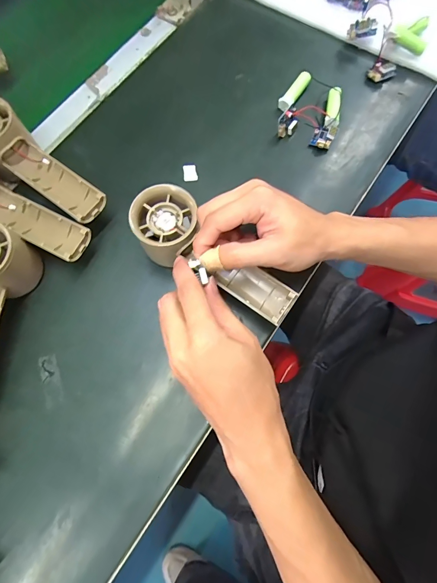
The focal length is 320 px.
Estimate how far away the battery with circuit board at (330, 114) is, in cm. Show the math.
Opposite edges: (340, 87), (318, 148)
Real span: about 7.1 cm
Span in the image = sqrt((340 - 318)^2 + (148 - 87)^2) = 65 px
Distance = focal length * real span / span in the image = 320 * 7.1 / 65 = 35.0 cm
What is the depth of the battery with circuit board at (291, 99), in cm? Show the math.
Opposite edges: (302, 71), (281, 138)
Real span: about 7.8 cm
Span in the image = sqrt((302 - 281)^2 + (138 - 71)^2) = 70 px
Distance = focal length * real span / span in the image = 320 * 7.8 / 70 = 35.7 cm
